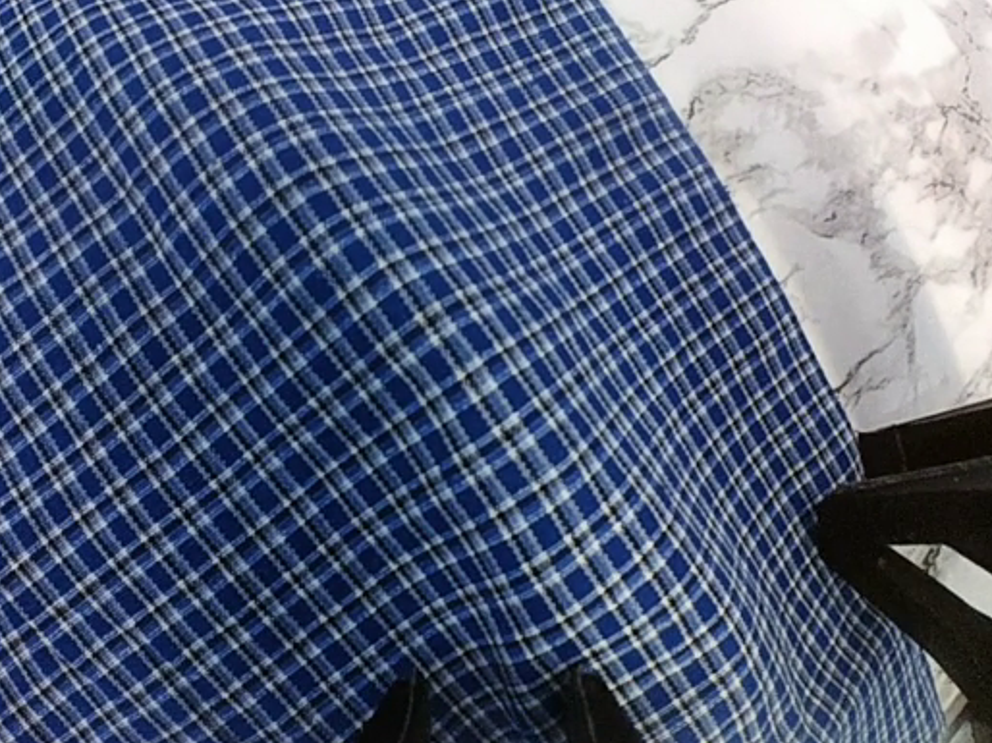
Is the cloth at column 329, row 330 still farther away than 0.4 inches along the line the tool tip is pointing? Yes
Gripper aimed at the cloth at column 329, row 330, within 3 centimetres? No
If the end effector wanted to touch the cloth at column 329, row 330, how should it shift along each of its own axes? 1.0 inches left, 2.1 inches up, 0.9 inches forward
